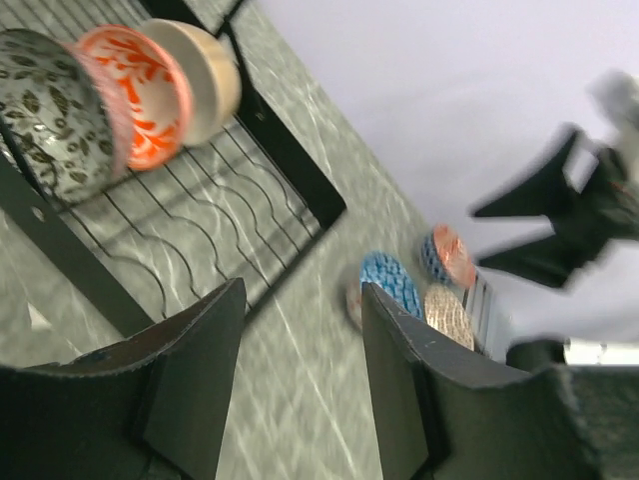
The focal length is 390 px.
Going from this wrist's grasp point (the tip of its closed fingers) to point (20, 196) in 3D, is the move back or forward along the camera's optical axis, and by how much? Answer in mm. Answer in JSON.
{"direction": "forward", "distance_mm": 101}

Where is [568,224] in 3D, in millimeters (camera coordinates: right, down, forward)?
(199, -14, 308)

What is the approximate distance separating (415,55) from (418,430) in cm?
70.0

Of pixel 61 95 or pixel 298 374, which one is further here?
pixel 298 374

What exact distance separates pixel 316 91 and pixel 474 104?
27.6cm

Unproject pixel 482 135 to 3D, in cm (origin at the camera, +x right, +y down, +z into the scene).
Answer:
(28.7, -18.7, 67.9)

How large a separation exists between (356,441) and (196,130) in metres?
0.365

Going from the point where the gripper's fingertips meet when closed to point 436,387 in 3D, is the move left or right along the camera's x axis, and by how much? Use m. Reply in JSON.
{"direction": "right", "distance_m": 0.023}

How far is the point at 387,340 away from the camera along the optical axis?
9.6 cm

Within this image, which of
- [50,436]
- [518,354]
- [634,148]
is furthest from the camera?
[518,354]

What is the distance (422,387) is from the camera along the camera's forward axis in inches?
2.57

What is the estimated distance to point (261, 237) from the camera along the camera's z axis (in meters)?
0.452

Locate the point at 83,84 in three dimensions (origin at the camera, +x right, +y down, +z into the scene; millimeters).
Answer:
(-182, -123, 300)

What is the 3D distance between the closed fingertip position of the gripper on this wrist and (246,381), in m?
0.249

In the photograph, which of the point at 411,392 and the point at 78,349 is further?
the point at 78,349

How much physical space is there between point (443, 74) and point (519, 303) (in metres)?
0.499

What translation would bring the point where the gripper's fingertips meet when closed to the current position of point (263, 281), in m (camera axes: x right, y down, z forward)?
(-0.054, 0.025, 0.279)

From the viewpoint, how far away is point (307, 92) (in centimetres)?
68.1

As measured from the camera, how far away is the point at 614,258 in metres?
0.710

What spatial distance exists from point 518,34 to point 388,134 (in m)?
0.255

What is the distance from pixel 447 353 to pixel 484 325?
0.744 meters

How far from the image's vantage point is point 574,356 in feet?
1.659

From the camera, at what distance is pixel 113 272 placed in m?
0.323

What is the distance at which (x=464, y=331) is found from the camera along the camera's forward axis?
57.0 centimetres

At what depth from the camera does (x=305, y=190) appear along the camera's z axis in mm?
493

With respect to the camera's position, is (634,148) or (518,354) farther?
(518,354)

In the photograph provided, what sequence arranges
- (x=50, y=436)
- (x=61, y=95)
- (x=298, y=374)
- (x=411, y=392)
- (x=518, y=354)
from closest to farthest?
(x=50, y=436) < (x=411, y=392) < (x=61, y=95) < (x=298, y=374) < (x=518, y=354)
